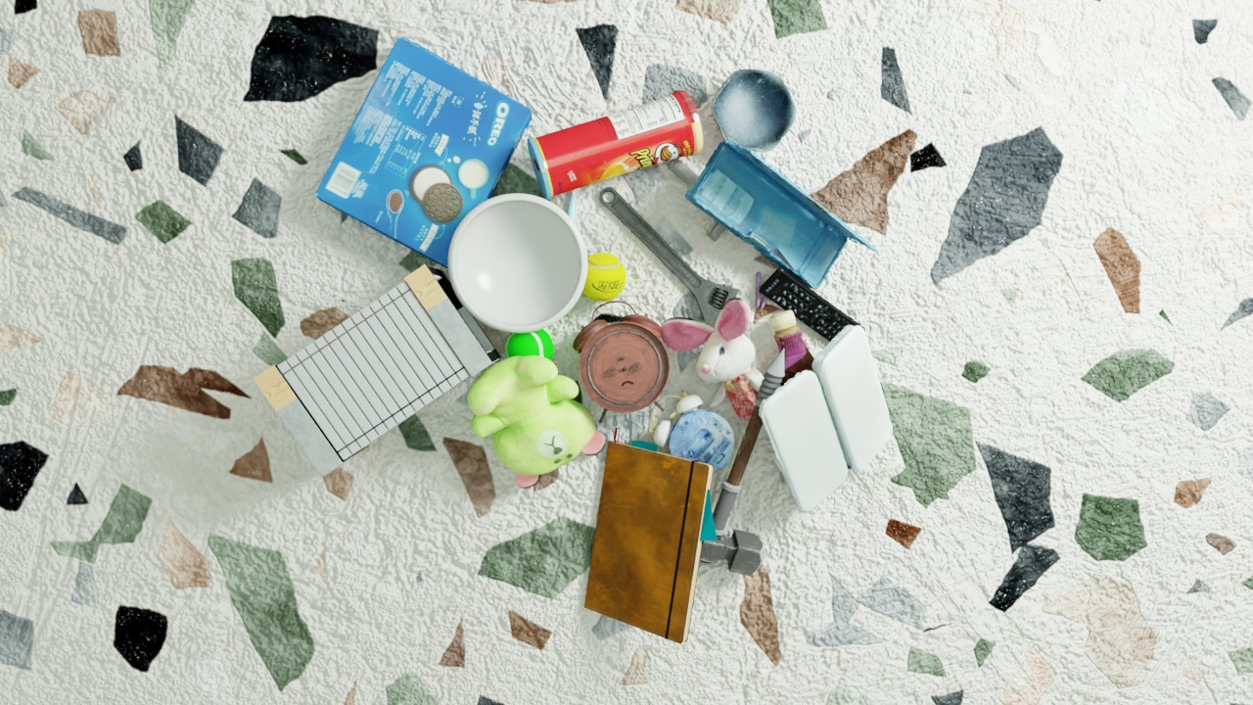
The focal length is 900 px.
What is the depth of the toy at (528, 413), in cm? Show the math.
Edges: (500, 360), (556, 469)
Physical span across the line of sight ≈ 15.9 cm
Apparent span = √((556 - 500)² + (469 - 360)²) = 123 px
Depth = focal length · physical span / apparent span = 900 · 15.9 / 123 = 116.3 cm
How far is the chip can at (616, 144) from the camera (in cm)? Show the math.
Edges: (534, 168), (699, 118)
Physical span across the line of sight ≈ 22.4 cm
Apparent span = √((699 - 534)² + (168 - 118)²) = 172 px
Depth = focal length · physical span / apparent span = 900 · 22.4 / 172 = 117.2 cm
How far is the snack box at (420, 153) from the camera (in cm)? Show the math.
Edges: (468, 73), (380, 233)
Physical span across the line of sight ≈ 23.9 cm
Apparent span = √((468 - 380)² + (233 - 73)²) = 183 px
Depth = focal length · physical span / apparent span = 900 · 23.9 / 183 = 117.5 cm
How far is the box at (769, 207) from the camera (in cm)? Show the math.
Edges: (704, 165), (834, 263)
Physical span across the line of sight ≈ 20.7 cm
Apparent span = √((834 - 704)² + (263 - 165)²) = 163 px
Depth = focal length · physical span / apparent span = 900 · 20.7 / 163 = 114.3 cm
